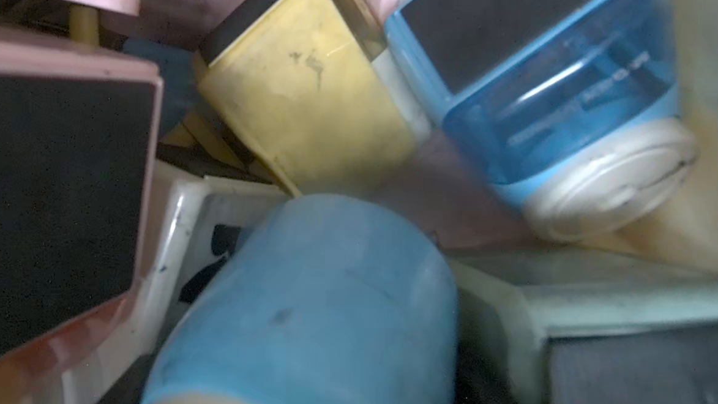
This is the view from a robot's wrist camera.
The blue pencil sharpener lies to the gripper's right.
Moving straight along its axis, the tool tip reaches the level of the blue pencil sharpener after 4 cm.
